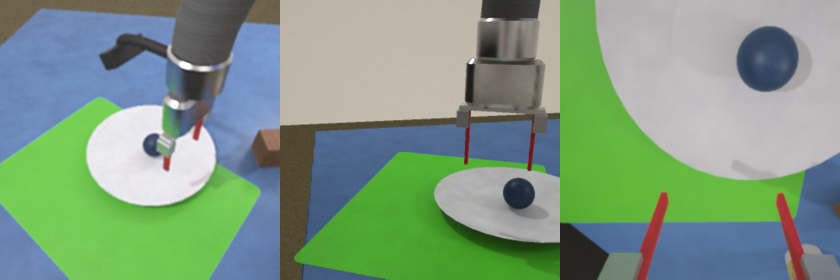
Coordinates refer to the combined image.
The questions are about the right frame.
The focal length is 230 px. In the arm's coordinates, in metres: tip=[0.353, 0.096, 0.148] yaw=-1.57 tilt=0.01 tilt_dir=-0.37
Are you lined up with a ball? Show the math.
Ball: at (767, 59)
Where the gripper would land: (722, 140)
Gap right in the image ≈ 0.029 m
Gap up in the image ≈ 0.080 m
Image right, in the arm's axes = (cos(yaw), sin(yaw)) = (cos(-1.57), sin(-1.57)) = (0.001, -1.000)
Image up, in the arm's axes = (-sin(yaw), cos(yaw)) = (1.000, 0.001)
Move = gap right * image right + gap up * image up = 0.029 * (0.001, -1.000) + 0.080 * (1.000, 0.001) = (0.080, -0.029) m
Goal = tip + move = (0.353, 0.096) + (0.080, -0.029) = (0.433, 0.067) m
Distance to move = sqrt(0.080^2 + (-0.029)^2) = 0.085 m
Lined up (within 0.02 m)? 0.085 >= 0.02, so no
